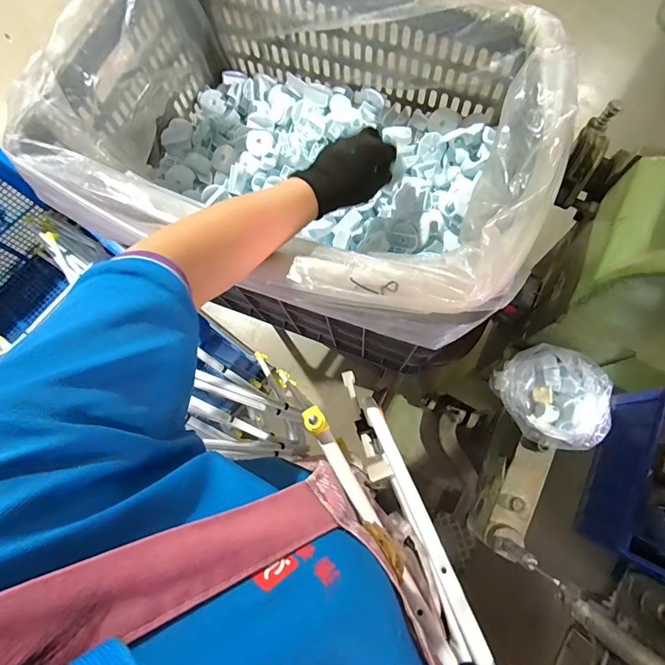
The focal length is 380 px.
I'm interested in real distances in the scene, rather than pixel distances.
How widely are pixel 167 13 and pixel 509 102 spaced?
548 millimetres

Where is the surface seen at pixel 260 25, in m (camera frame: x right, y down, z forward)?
(-0.116, -0.506, 0.641)

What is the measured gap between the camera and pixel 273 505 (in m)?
0.226

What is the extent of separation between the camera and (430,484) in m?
1.300

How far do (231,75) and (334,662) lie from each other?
0.881 meters

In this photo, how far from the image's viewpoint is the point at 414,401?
1321 millimetres

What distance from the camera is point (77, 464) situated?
0.590 ft

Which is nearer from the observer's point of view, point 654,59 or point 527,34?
point 527,34

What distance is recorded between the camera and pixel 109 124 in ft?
1.966

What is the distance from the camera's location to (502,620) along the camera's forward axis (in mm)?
1045

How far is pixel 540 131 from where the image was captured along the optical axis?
0.430 meters

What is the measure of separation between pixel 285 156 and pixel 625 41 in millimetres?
2198

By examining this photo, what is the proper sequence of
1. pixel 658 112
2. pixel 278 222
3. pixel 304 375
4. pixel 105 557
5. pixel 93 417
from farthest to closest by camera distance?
pixel 658 112 > pixel 304 375 > pixel 278 222 > pixel 93 417 > pixel 105 557

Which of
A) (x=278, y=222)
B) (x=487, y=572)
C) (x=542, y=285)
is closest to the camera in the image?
(x=278, y=222)

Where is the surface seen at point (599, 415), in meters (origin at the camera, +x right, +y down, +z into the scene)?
(0.329, 0.102, 0.453)

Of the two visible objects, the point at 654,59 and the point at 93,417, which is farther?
the point at 654,59

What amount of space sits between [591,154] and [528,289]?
0.597 ft

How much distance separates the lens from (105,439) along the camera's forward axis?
0.198 m

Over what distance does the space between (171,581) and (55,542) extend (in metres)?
0.048

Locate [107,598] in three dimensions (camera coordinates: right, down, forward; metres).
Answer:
(-0.086, 0.103, 0.152)

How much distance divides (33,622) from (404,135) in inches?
26.71

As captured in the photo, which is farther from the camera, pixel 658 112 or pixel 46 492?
pixel 658 112

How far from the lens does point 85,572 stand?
152 millimetres
